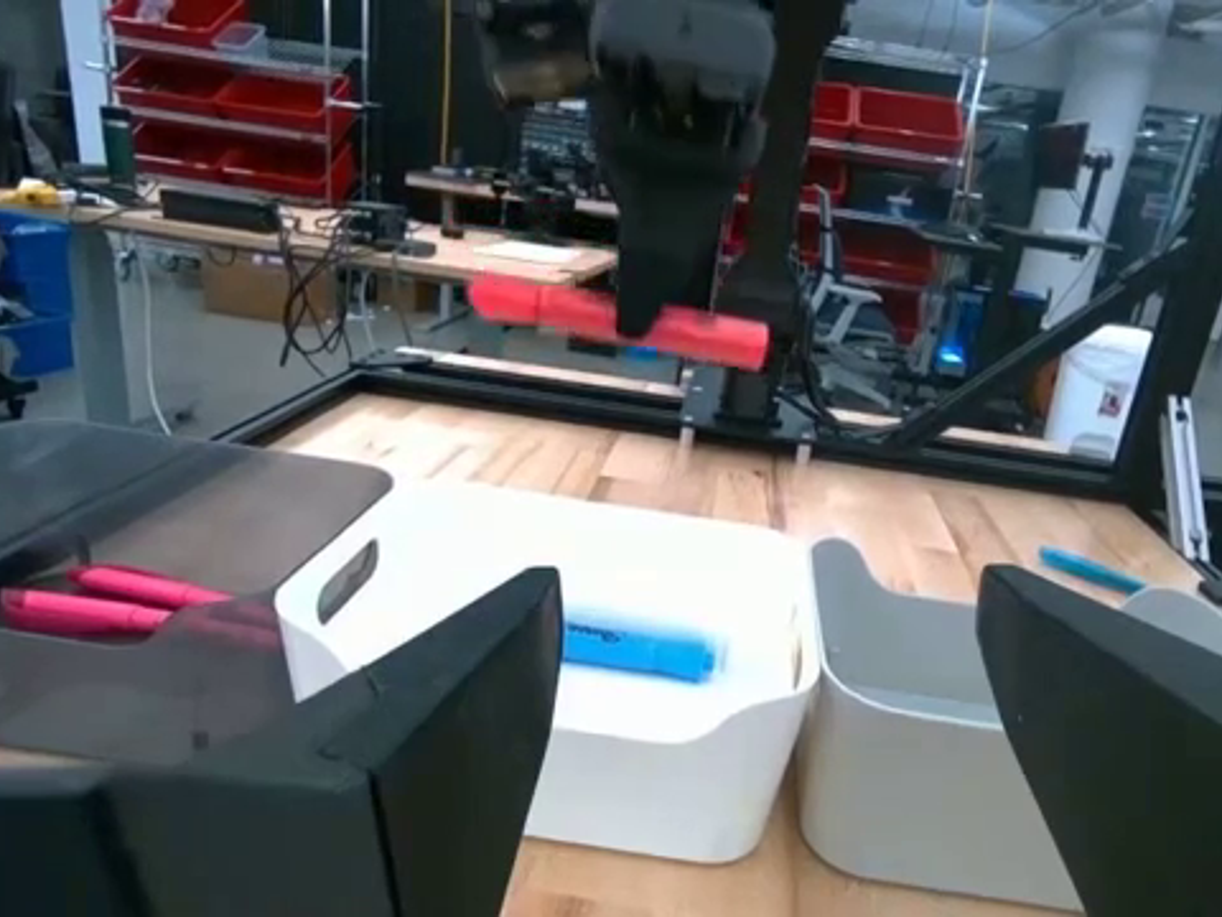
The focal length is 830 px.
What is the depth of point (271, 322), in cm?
364.6
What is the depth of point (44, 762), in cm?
30.7
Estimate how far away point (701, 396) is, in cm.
80.8
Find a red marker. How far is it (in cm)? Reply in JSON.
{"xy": [716, 340], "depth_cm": 32.7}
